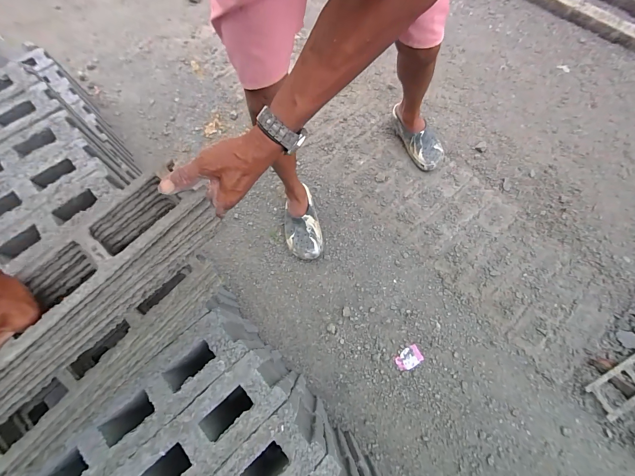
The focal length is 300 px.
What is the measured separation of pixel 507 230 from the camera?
1.006m

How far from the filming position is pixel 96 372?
41.4 cm

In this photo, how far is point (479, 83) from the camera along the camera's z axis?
1232 mm

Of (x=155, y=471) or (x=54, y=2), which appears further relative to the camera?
(x=54, y=2)

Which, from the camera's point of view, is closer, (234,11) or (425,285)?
(234,11)

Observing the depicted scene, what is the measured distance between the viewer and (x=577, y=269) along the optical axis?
37.98 inches

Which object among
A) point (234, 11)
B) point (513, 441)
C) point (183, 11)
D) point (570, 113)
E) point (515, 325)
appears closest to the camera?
point (234, 11)

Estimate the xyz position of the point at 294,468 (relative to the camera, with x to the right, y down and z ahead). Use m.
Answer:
(-0.034, 0.342, 0.438)

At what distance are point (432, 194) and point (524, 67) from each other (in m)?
0.781

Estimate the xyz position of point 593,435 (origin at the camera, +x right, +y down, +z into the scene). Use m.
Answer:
(0.754, 0.538, 0.807)

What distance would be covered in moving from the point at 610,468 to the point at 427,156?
3.340 ft

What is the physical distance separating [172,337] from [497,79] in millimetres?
1498

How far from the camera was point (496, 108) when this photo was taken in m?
1.183

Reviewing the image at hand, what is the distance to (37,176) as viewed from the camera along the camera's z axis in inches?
24.09

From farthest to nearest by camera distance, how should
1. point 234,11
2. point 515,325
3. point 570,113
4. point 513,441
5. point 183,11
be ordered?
1. point 183,11
2. point 570,113
3. point 515,325
4. point 513,441
5. point 234,11

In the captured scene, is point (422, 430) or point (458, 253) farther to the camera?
point (458, 253)

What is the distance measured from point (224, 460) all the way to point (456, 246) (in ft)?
2.832

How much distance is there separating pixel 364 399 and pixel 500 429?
372 mm

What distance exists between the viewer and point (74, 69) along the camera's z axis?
126.4 cm

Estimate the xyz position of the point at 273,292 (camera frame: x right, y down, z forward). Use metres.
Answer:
(-0.139, 0.173, 0.936)

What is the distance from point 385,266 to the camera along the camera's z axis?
0.956m

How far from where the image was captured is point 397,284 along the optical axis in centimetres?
93.2

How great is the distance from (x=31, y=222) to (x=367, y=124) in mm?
1038
